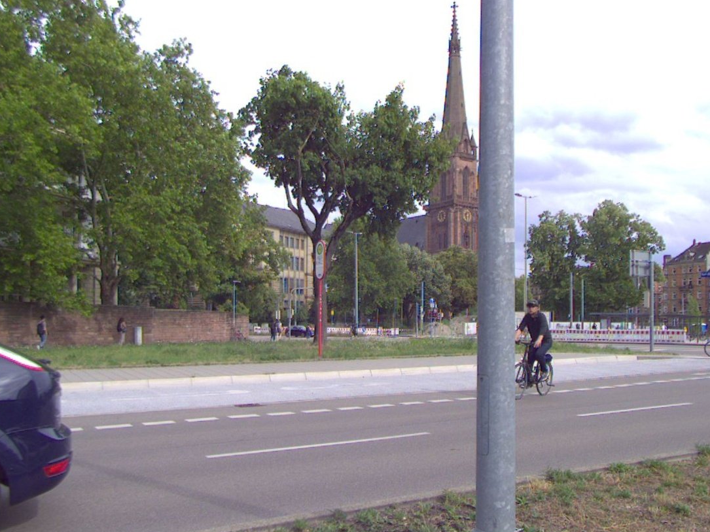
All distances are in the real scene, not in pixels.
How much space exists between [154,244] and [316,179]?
12.8m

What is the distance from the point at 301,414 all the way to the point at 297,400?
2.04 m

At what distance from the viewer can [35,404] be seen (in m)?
3.93

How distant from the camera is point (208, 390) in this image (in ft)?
43.0

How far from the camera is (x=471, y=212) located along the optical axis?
342 centimetres

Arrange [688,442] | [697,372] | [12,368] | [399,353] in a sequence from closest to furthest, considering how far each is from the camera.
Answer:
[12,368] → [688,442] → [697,372] → [399,353]

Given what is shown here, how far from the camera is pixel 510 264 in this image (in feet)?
10.9

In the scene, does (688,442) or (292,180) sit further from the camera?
(292,180)

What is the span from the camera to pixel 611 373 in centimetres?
1708

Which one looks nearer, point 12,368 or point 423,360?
point 12,368

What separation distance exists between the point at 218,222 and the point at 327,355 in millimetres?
21299

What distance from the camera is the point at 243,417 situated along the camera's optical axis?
31.3ft

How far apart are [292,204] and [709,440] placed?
2038cm

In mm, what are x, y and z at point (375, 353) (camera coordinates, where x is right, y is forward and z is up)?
(660, 20973, -2742)

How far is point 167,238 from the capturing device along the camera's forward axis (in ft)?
114

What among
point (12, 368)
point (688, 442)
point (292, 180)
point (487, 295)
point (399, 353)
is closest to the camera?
point (487, 295)

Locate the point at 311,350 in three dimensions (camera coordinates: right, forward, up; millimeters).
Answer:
(-1384, 20146, -2562)

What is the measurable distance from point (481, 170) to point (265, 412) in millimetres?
7579

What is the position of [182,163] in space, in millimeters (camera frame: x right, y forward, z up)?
(-10127, 37742, 5758)

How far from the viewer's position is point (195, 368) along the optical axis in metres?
15.5

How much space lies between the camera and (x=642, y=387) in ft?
44.6

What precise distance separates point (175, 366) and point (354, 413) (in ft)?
24.3
